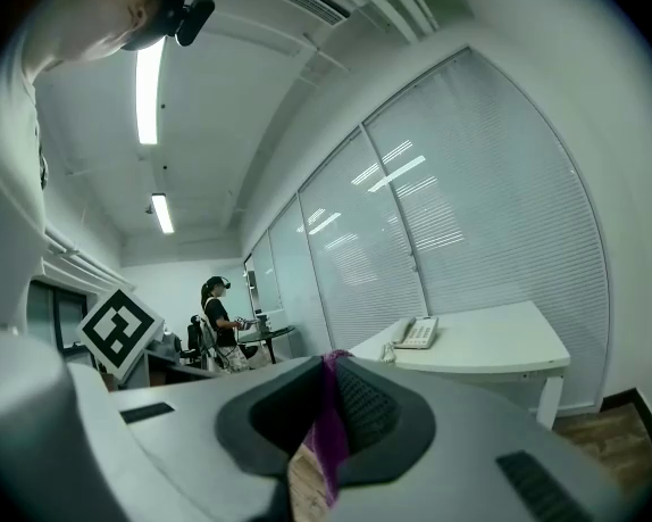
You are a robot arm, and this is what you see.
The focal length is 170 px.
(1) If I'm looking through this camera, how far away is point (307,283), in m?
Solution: From where the picture was taken, point (307,283) is about 2.084 m away.
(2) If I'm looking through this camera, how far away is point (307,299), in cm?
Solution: Measured from the camera, point (307,299) is 211.1 cm away.
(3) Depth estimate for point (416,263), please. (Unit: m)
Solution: Point (416,263) appears at a camera distance of 1.052 m.
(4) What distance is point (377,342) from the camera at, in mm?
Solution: The depth of point (377,342) is 780 mm.
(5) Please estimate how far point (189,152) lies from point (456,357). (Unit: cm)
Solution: The actual distance between point (189,152) and point (456,357) is close to 373.1 cm.
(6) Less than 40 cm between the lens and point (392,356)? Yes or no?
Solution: no
